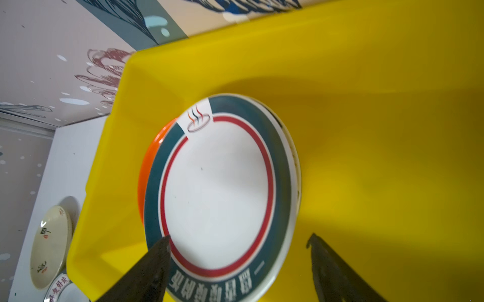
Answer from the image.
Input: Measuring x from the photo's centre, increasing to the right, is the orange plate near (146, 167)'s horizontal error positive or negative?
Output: negative
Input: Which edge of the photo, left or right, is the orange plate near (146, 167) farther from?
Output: right
